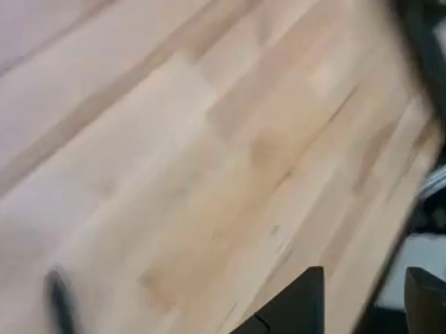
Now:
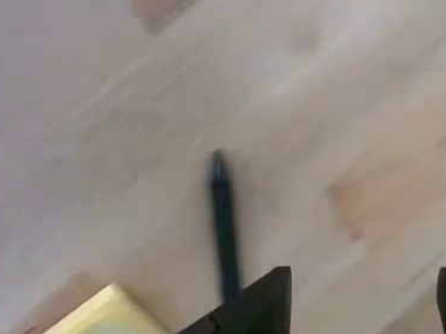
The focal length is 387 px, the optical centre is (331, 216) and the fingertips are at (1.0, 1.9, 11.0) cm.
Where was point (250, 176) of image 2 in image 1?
[81, 282]
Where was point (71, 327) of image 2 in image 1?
out of view
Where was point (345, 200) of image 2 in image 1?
[153, 284]
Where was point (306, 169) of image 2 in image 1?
[121, 269]
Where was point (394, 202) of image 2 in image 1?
[190, 278]
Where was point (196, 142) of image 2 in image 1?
[35, 267]
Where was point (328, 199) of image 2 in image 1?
[140, 286]
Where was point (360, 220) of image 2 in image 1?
[168, 295]
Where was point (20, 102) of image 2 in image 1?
out of view
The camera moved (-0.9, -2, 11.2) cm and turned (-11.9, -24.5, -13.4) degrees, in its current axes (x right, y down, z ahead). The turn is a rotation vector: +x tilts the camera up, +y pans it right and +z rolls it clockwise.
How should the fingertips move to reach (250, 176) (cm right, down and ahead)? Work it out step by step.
Match in image 1: (81, 282)
Lens distortion: small, but the shift is too small to rely on once the turn is undone
Estimated depth ≈ 15.8 cm
Right of the camera = (x − centre x) × depth / focal length = (250 − 331) × 15.8 / 387 = -3.3 cm
Down from the camera = (y − centre y) × depth / focal length = (176 − 216) × 15.8 / 387 = -1.6 cm
From the fingertips = (right, down, depth) − fingertips = (-3.3, -1.6, 15.8) − (1.0, 1.9, 11.0) = (-4.3, -3.5, 4.8) cm
Between the fingers? no
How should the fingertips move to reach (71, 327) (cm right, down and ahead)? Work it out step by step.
Match in image 1: out of view, so can't triangulate
Estimated depth ≈ 14.7 cm
Right of the camera = (x − centre x) × depth / focal length = (71 − 331) × 14.7 / 387 = -9.9 cm
Down from the camera = (y − centre y) × depth / focal length = (327 − 216) × 14.7 / 387 = 4.2 cm
From the fingertips = (right, down, depth) − fingertips = (-9.9, 4.2, 14.7) − (1.0, 1.9, 11.0) = (-10.9, 2.3, 3.7) cm
Between the fingers? no
